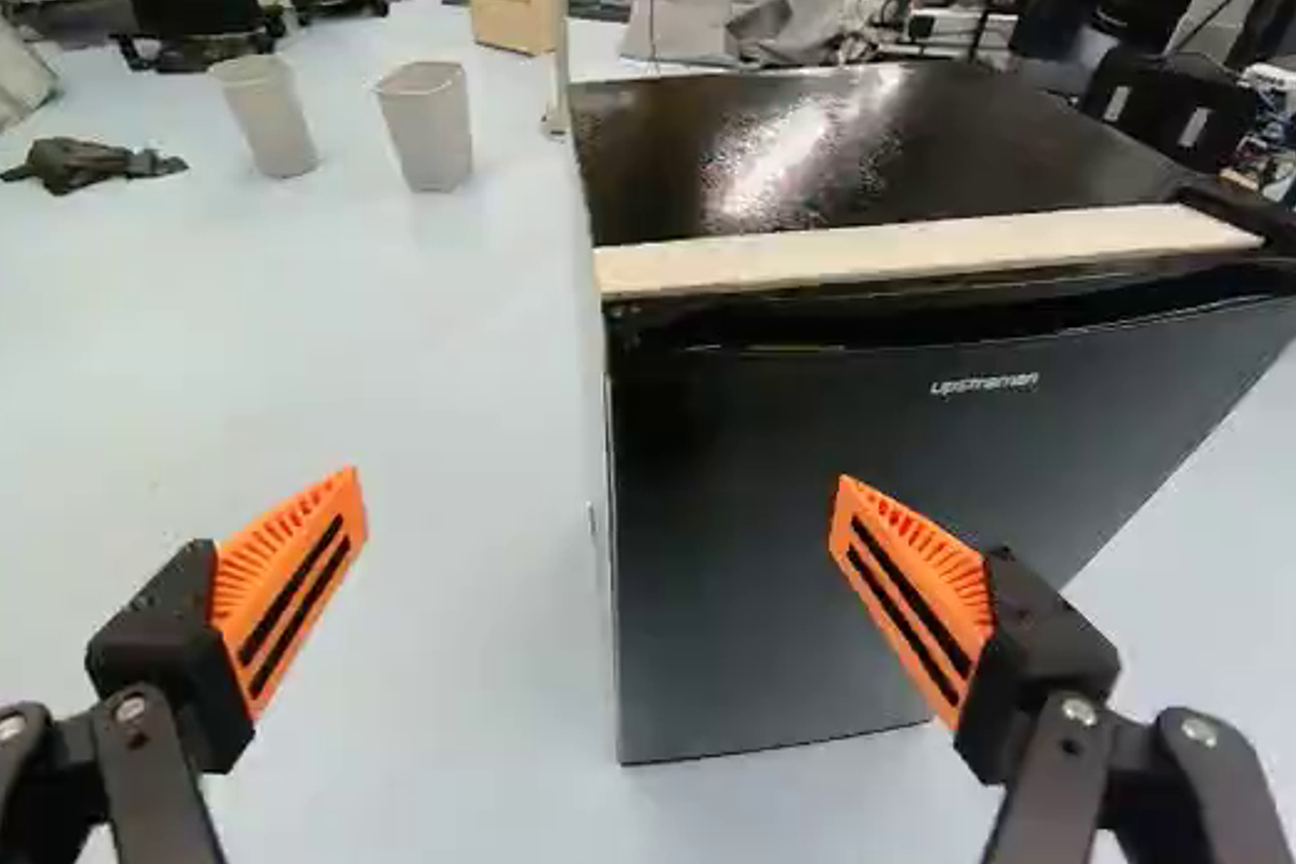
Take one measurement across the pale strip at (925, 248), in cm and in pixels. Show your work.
Actual size ≈ 42.6 cm
Endpoints: (597, 274), (1231, 225)
Size in the image = sqrt((1231 - 597)^2 + (274 - 225)^2) = 636 px
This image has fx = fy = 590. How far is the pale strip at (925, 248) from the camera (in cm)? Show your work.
Distance from the camera = focal length * actual size / size in the image = 590 * 42.6 / 636 = 39.5 cm
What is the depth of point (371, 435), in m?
1.33
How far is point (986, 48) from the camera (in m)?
2.12
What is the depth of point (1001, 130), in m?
0.51
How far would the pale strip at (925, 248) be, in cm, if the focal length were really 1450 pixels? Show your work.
Distance from the camera = focal length * actual size / size in the image = 1450 * 42.6 / 636 = 97.1 cm
